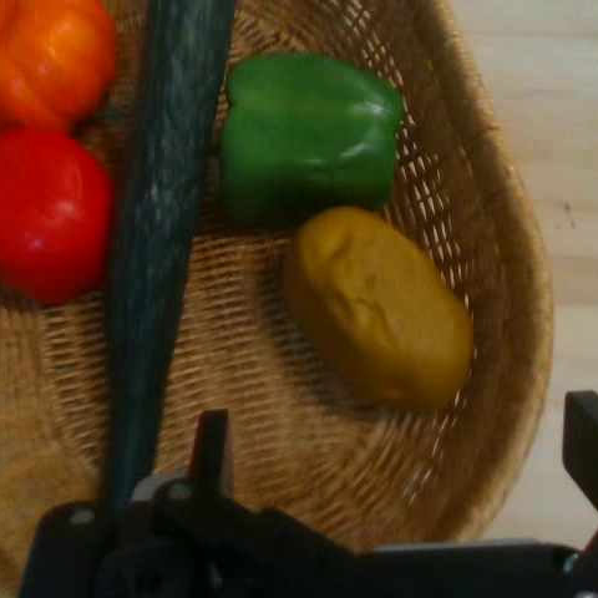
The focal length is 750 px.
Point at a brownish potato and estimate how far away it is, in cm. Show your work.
Position in the image: (379, 307)
Edges: (303, 226), (453, 397)
Span in the image = sqrt((453 - 303)^2 + (397 - 226)^2) = 227 px
Real span: about 9.3 cm
Depth = focal length * real span / span in the image = 750 * 9.3 / 227 = 30.7 cm
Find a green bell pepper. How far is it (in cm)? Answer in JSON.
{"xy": [312, 131], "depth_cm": 31.6}
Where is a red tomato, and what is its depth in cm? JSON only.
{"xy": [29, 212], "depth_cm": 32.1}
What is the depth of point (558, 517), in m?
0.347
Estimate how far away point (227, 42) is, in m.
0.327
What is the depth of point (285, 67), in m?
0.326
